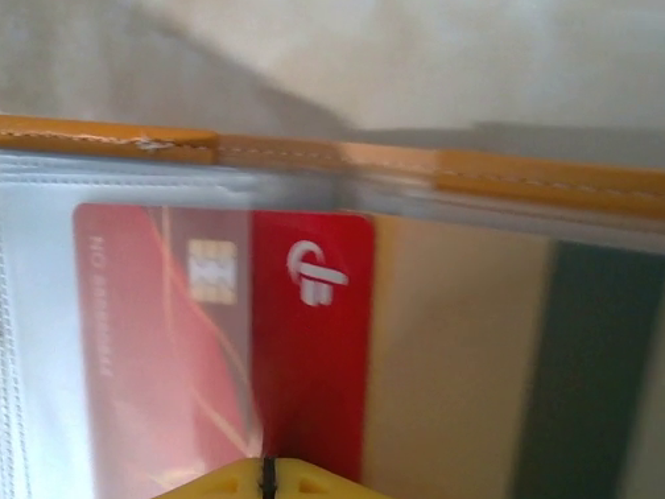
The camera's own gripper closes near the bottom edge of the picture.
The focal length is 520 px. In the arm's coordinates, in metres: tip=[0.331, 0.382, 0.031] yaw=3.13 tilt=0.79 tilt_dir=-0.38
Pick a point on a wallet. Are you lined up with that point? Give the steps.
Wallet: at (519, 284)
Where the gripper would land, going straight down: (329, 450)
Offset right in the picture ≈ 0.036 m
Offset up in the picture ≈ 0.040 m
Picture right, in the arm's axes = (cos(yaw), sin(yaw)) = (cos(3.13), sin(3.13)) = (-1.000, 0.012)
Picture up, in the arm's axes = (-sin(yaw), cos(yaw)) = (-0.012, -1.000)
Move = offset right × picture right + offset up × picture up = 0.036 × (-1.000, 0.012) + 0.040 × (-0.012, -1.000) = (-0.036, -0.040) m
New position = tip + move = (0.331, 0.382) + (-0.036, -0.040) = (0.295, 0.342) m
Distance to move = √((-0.036)² + (-0.040)²) = 0.054 m
Lined up (within 0.02 m)? 0.054 ≥ 0.02, so no
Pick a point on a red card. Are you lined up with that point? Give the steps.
Red card: at (228, 317)
Where the gripper would land, going straight down: (329, 450)
Offset right in the picture ≈ -0.006 m
Offset up in the picture ≈ 0.031 m
Picture right, in the arm's axes = (cos(yaw), sin(yaw)) = (cos(3.13), sin(3.13)) = (-1.000, 0.012)
Picture up, in the arm's axes = (-sin(yaw), cos(yaw)) = (-0.012, -1.000)
Move = offset right × picture right + offset up × picture up = -0.006 × (-1.000, 0.012) + 0.031 × (-0.012, -1.000) = (0.006, -0.031) m
New position = tip + move = (0.331, 0.382) + (0.006, -0.031) = (0.337, 0.351) m
Distance to move = √(0.006² + (-0.031)²) = 0.032 m
Lined up (within 0.02 m)? 0.032 ≥ 0.02, so no
